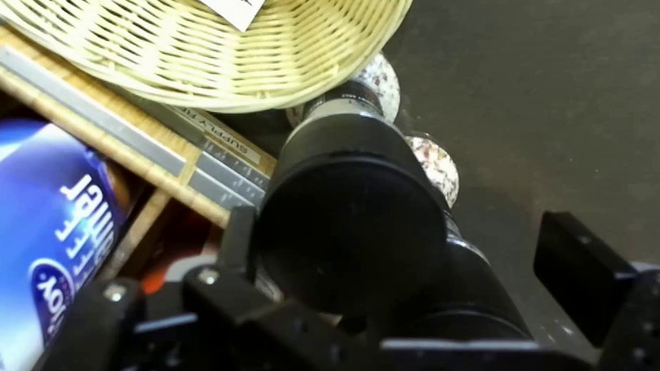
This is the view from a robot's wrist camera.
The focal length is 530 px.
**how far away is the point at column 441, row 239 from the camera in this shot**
The point at column 441, row 239 sits 16 cm from the camera.

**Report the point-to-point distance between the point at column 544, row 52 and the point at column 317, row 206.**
The estimated distance from the point at column 317, row 206 to the point at column 544, row 52 is 19 cm.

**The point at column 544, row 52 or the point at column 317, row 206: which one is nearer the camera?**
Between the point at column 544, row 52 and the point at column 317, row 206, the lens is nearest to the point at column 317, row 206.

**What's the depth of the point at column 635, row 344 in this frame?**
The distance between the lens and the point at column 635, row 344 is 9 cm.

